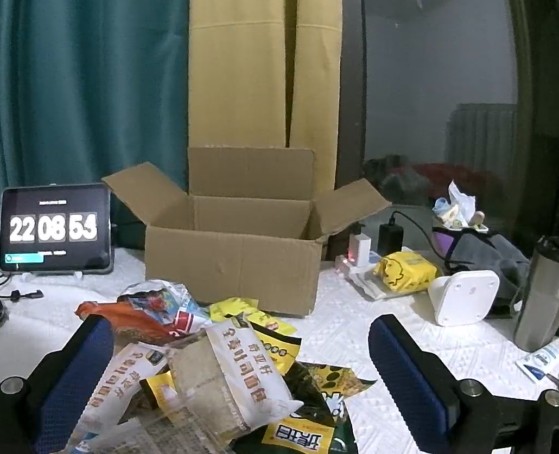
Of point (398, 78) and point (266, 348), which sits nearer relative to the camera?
point (266, 348)

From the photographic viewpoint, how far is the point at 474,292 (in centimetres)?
43.7

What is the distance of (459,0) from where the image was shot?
857 mm

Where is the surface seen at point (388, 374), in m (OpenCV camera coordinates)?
(0.035, 0.046, 0.094)

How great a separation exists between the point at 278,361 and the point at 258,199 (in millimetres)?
436

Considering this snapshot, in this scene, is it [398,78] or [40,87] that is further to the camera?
[398,78]

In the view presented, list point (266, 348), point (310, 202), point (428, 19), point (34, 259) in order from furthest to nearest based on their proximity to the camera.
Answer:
point (428, 19) > point (310, 202) > point (34, 259) > point (266, 348)

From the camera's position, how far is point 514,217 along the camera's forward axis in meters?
1.06

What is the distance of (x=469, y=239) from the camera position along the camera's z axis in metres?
0.55

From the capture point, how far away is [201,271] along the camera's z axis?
47.8 cm

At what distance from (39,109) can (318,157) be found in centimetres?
60.7

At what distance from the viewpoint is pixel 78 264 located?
553 mm

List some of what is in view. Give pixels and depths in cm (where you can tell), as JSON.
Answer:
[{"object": "snacks", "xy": [223, 372], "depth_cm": 28.2}, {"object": "glossy dark green bag", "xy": [307, 434], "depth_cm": 26.1}, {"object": "box", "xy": [239, 255], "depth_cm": 47.5}, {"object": "flat tablet", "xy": [56, 229], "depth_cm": 54.6}, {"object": "brushed steel flask", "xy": [548, 293]}, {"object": "table", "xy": [344, 339], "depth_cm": 45.6}]

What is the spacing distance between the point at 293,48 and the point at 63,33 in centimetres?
47.7

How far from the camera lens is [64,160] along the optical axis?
1.985 feet

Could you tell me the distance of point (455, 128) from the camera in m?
0.99

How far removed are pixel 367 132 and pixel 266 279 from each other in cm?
59.2

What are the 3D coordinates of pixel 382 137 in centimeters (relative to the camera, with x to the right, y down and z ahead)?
(30.1, -25.4, 90.9)
